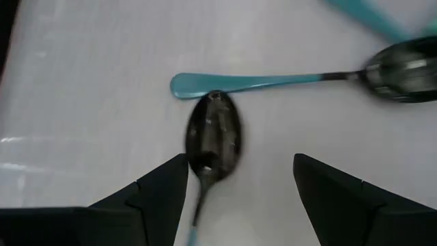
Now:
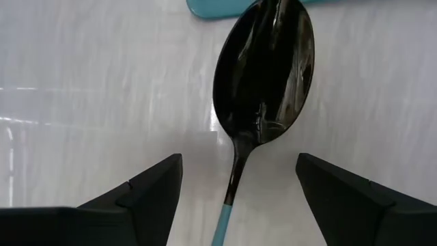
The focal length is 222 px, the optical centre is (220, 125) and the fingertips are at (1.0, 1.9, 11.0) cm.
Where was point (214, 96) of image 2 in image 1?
[184, 144]
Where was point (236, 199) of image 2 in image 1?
[202, 224]
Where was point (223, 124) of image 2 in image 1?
[192, 166]
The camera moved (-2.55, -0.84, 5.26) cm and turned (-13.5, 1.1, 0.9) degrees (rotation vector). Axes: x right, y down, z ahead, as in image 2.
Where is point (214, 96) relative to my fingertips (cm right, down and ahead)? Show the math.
Same point in image 1: (184, 144)
Lens distortion: small
Corrected for the turn = (184, 144) rotated by (13.5, -1.1, -0.9) degrees = (179, 92)
Parallax in x = 179 - 214 = -35 px
Pixels from centre = 179 - 220 = -41 px
Depth = (focal length * move right - pixels from centre * move ahead) / parallax = (222 * (-2.55) - (-41) * 5.26) / (-35) = (-566.1 - (-215.66)) / (-35) = -350.44 / (-35) = 10.0 cm
Right of the camera = (x - centre x) * depth / focal length = (214 - 220) * 10.0 / 222 = -0.3 cm
Down from the camera = (y - centre y) * depth / focal length = (96 - 125) * 10.0 / 222 = -1.3 cm
Offset = (right, down, depth) - fingertips = (-0.3, -1.3, 10.0) - (1.0, 1.9, 11.0) = (-1.3, -3.2, -1.0) cm
Between the fingers? no
